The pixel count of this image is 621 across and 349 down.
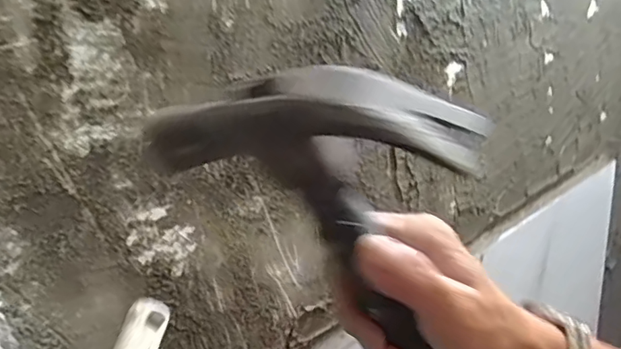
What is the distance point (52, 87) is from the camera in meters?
0.324

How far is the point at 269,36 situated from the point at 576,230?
68.9cm

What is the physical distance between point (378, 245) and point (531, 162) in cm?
49.8

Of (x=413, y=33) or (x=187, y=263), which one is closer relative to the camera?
(x=187, y=263)

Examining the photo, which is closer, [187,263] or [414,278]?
[414,278]

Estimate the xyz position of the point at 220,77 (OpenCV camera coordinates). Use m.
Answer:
(-0.062, -0.067, 0.387)

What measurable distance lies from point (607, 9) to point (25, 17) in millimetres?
692

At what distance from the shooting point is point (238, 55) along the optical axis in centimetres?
39.2

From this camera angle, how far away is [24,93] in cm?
31.5

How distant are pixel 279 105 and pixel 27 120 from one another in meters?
0.189

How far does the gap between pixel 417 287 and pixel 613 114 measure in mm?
757

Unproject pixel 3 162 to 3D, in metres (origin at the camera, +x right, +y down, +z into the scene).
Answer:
(-0.170, -0.006, 0.316)

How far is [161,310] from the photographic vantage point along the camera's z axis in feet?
1.014

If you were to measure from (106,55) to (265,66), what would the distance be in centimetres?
11.2

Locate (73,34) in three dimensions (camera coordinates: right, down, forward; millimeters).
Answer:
(-134, -80, 325)

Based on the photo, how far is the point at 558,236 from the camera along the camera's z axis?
0.870m

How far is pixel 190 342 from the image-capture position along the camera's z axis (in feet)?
1.366

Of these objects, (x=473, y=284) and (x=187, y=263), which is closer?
(x=473, y=284)

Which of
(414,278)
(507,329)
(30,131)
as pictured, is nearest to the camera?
(414,278)

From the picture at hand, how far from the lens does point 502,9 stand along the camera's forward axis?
560mm

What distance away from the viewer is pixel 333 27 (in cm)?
43.8

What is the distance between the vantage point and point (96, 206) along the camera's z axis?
1.155 feet

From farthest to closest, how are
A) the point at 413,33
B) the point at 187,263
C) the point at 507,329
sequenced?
the point at 413,33
the point at 187,263
the point at 507,329
